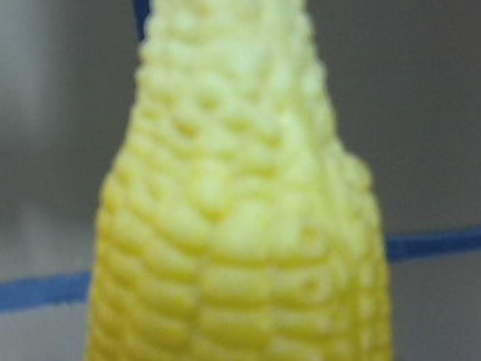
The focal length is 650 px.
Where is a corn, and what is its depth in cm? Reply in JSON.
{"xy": [239, 288], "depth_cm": 9.7}
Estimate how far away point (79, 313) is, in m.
0.189
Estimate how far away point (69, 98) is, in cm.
17.0
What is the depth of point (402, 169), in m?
0.175
